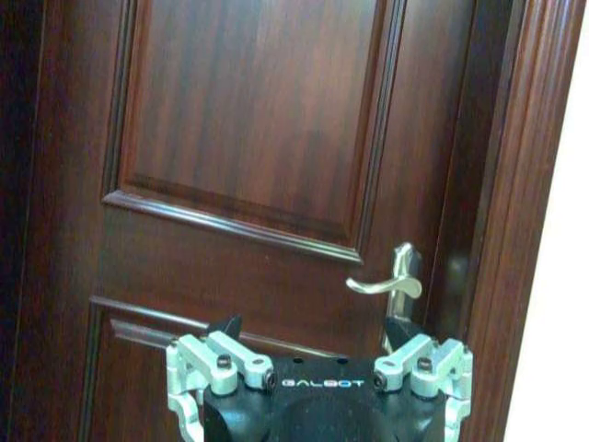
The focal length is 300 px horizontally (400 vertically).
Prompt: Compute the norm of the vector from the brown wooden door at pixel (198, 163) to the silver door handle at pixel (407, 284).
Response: Around 14.2 inches, point to point.

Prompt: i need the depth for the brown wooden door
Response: The camera is 19.1 inches from the brown wooden door.

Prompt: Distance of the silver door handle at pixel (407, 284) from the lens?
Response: The silver door handle at pixel (407, 284) sits about 17.8 inches away.

